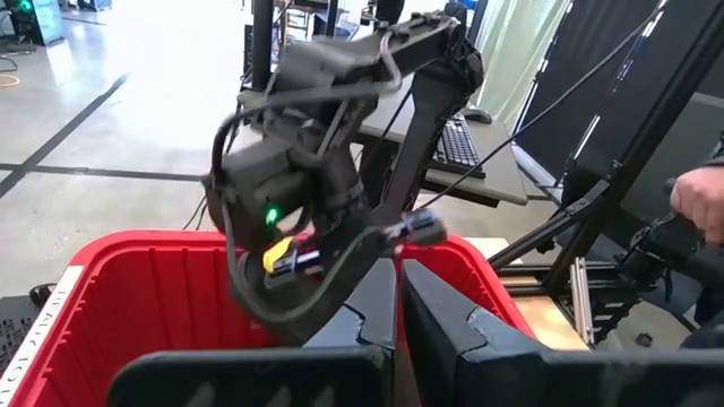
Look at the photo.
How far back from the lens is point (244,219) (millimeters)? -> 275 mm
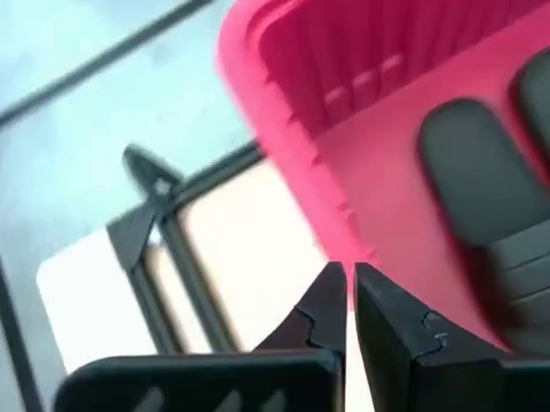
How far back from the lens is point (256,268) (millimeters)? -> 407 mm
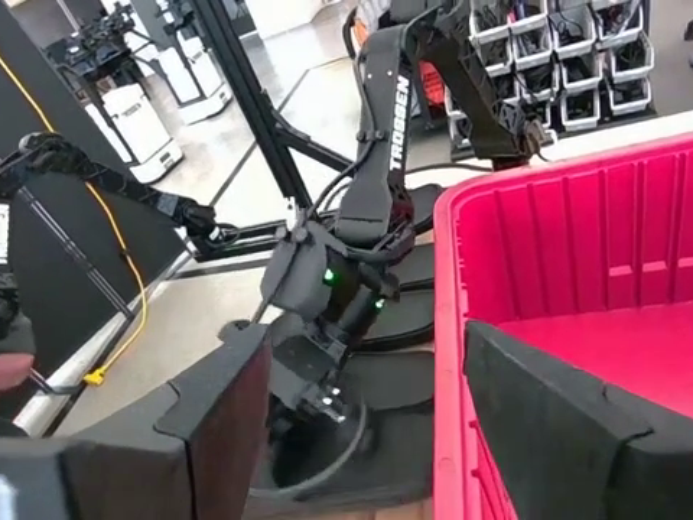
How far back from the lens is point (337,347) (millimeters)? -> 440 mm
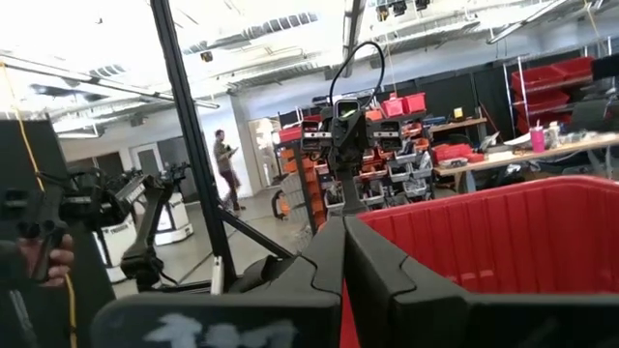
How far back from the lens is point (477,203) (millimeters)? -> 498 mm
